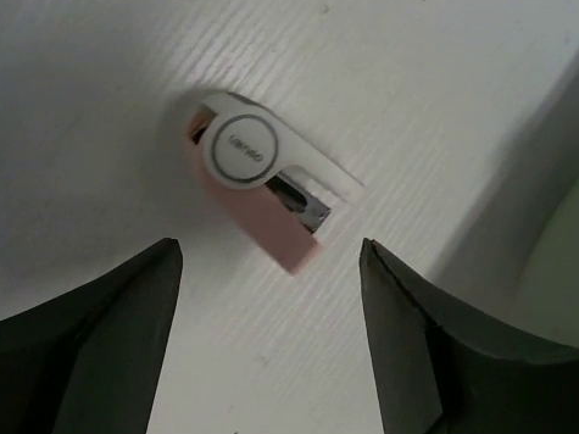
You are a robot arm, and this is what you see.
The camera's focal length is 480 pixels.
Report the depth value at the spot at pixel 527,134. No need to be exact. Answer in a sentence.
The camera is separated from the spot at pixel 527,134 by 22 centimetres.
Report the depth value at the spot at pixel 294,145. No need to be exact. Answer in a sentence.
The camera is separated from the spot at pixel 294,145 by 15 centimetres.
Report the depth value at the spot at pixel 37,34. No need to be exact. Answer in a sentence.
The camera is separated from the spot at pixel 37,34 by 13 centimetres.
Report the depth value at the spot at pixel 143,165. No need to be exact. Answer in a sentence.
The camera is separated from the spot at pixel 143,165 by 16 centimetres.
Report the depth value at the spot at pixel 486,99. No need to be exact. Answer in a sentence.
The camera is separated from the spot at pixel 486,99 by 21 centimetres.
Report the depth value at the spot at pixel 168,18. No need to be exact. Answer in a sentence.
The camera is separated from the spot at pixel 168,18 by 14 centimetres.
